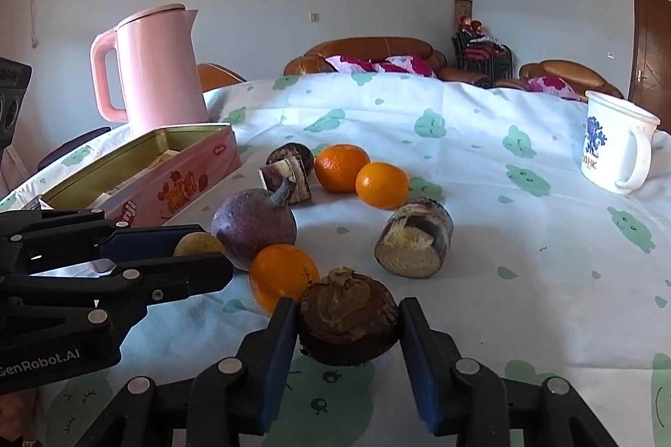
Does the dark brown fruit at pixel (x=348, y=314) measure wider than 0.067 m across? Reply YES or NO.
NO.
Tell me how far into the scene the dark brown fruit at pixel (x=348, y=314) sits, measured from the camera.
Around 0.10 m.
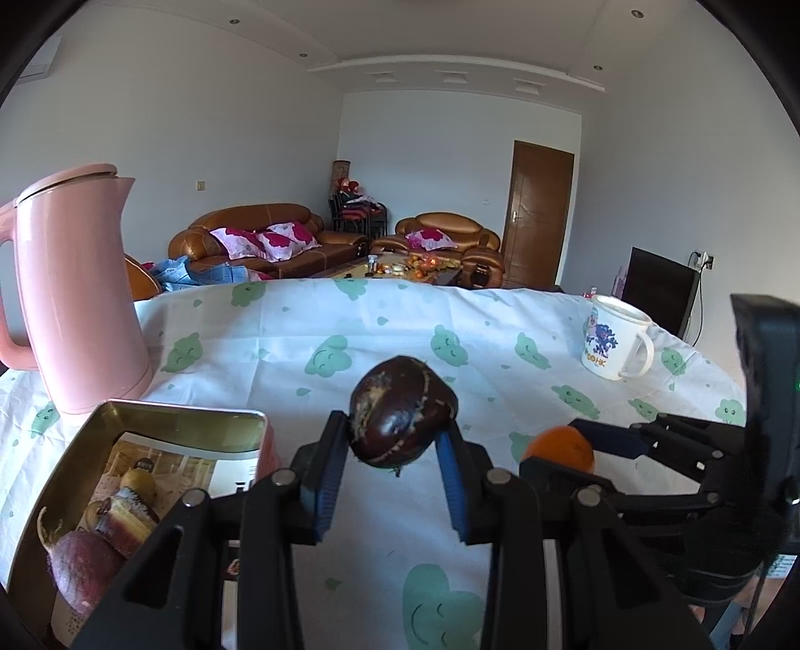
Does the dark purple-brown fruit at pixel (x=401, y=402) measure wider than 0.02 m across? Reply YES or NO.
YES.
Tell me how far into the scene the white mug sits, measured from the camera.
Around 0.32 m.
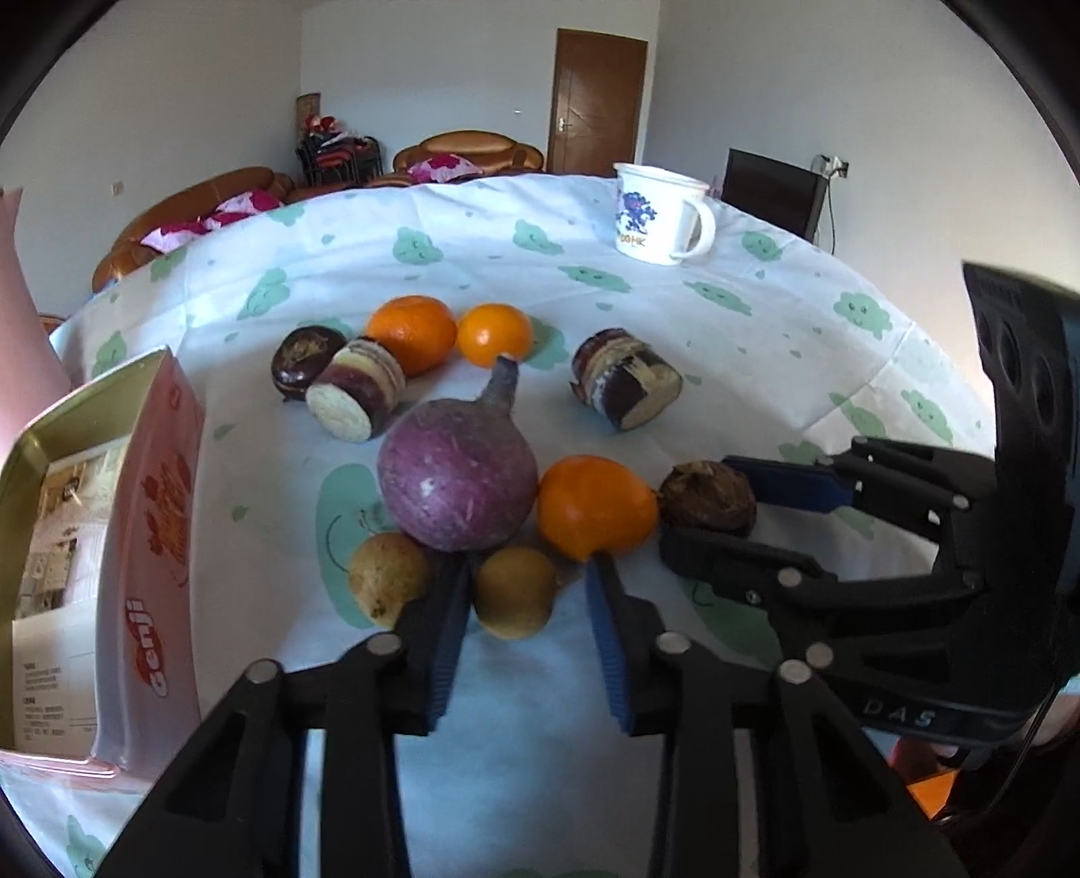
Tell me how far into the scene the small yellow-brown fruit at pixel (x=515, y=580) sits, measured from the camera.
Around 0.11 m.
